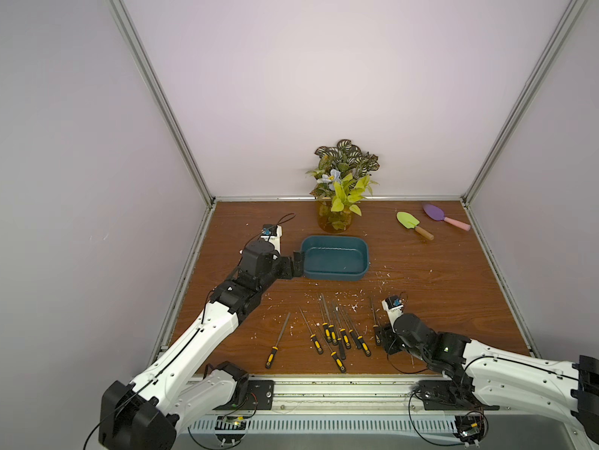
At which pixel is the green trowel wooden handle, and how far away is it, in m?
(408, 221), 1.158 m
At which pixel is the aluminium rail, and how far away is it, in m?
(297, 396), 0.769 m
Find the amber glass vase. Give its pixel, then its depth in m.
(330, 221), 1.130 m
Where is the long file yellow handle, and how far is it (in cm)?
(268, 364), 79.5 cm
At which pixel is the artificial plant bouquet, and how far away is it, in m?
(343, 171), 1.054 m
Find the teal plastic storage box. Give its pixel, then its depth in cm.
(336, 258), 105.5 cm
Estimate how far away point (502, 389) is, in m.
0.58
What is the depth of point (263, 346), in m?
0.84
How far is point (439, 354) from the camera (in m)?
0.60
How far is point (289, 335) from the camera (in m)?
0.86
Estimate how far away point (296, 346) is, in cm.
84.0
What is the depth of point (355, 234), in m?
1.12
